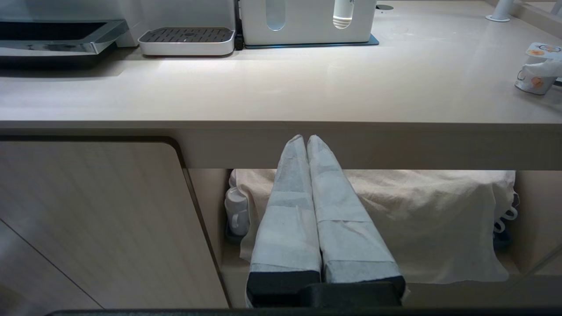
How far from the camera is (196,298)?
2.778 feet

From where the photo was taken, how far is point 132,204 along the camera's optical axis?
21.20 inches

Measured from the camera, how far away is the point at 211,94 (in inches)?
18.42

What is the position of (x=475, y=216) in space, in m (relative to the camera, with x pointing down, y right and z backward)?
(0.136, 0.489, -0.713)

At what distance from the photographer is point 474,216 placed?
28.09 inches

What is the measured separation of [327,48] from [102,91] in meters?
0.44

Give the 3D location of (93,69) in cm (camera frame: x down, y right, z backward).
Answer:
(-17.6, -35.5, -53.9)

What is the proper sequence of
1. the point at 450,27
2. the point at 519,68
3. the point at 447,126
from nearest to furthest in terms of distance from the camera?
the point at 447,126 → the point at 519,68 → the point at 450,27

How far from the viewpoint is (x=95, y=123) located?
41.7 centimetres

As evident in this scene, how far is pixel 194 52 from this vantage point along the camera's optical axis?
571 mm

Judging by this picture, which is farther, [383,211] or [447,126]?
[383,211]

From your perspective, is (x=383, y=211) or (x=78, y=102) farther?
(x=383, y=211)

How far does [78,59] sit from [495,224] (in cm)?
105.6

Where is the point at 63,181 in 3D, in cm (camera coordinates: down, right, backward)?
(3.3, -38.2, -50.0)

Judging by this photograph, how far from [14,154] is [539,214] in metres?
1.10

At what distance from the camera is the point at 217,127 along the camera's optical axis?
1.380 feet

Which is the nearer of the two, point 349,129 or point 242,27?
point 349,129

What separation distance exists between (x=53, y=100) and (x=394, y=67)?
0.60 metres

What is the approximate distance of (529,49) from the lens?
1.505ft

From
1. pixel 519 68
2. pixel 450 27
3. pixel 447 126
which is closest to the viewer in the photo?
pixel 447 126

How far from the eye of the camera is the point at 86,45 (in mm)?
487

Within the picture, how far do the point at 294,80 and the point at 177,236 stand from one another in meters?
0.41

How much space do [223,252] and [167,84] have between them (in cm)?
48.5
